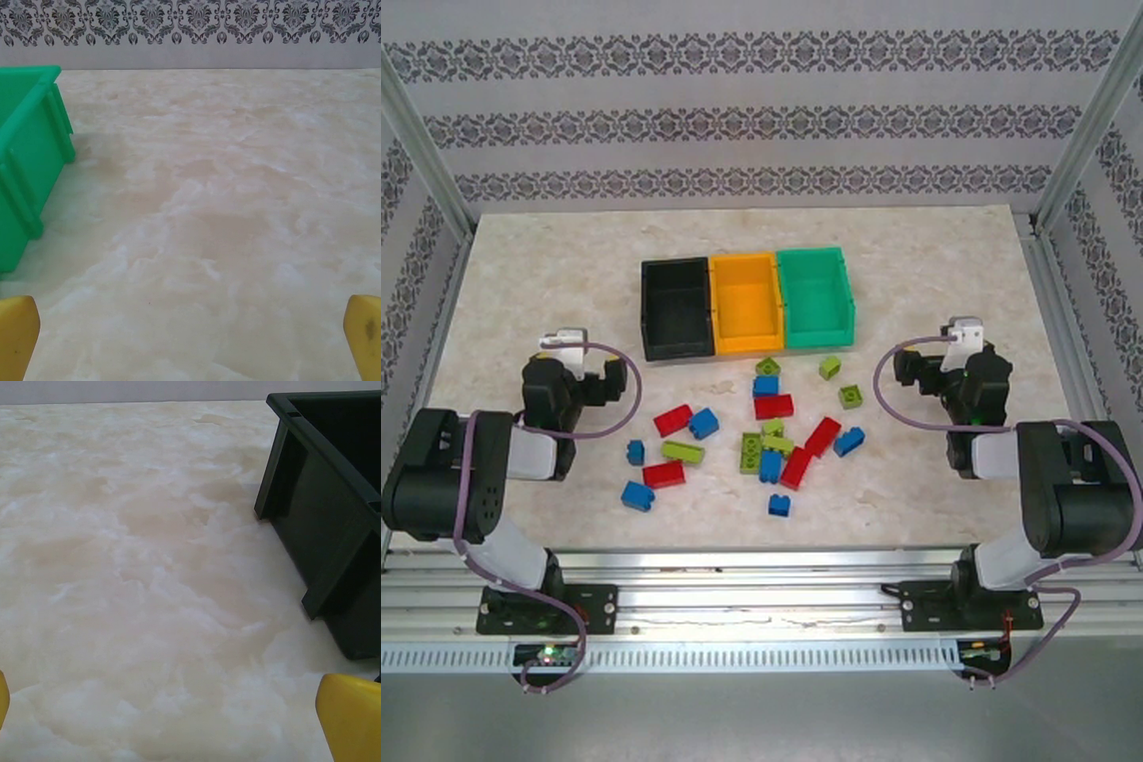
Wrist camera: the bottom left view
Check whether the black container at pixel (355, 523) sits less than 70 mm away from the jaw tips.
no
